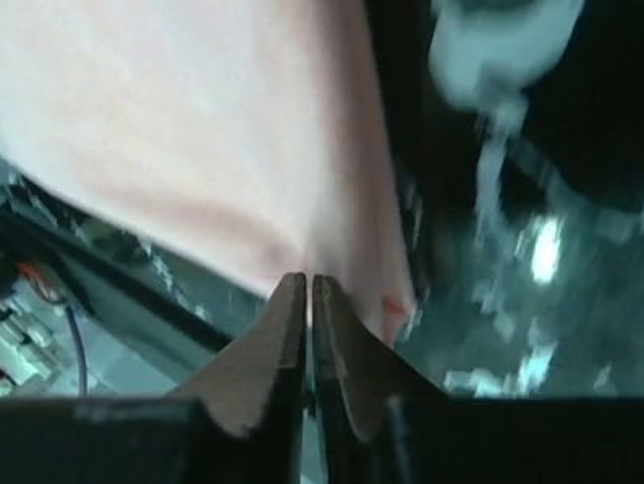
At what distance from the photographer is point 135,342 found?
1.506 ft

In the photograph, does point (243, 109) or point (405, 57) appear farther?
point (243, 109)

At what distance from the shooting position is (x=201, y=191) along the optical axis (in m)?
0.155

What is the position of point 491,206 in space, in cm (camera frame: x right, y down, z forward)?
(3.0, -0.6, 11.3)

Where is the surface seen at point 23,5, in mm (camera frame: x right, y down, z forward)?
(-72, -57, 147)

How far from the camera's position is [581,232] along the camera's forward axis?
4.07 inches

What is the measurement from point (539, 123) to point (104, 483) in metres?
0.080

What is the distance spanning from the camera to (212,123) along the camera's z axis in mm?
132

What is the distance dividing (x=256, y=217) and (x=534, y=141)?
0.232ft

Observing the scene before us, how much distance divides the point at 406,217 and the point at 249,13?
0.054 m

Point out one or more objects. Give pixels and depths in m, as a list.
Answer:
- pink cloth (148, 20): 0.121 m

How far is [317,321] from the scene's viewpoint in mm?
115

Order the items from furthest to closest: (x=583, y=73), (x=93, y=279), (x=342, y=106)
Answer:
(x=93, y=279) > (x=342, y=106) > (x=583, y=73)

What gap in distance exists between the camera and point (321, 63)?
0.322 feet

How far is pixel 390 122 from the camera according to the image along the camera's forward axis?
114 mm

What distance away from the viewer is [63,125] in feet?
0.577

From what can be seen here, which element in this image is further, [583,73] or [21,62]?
[21,62]
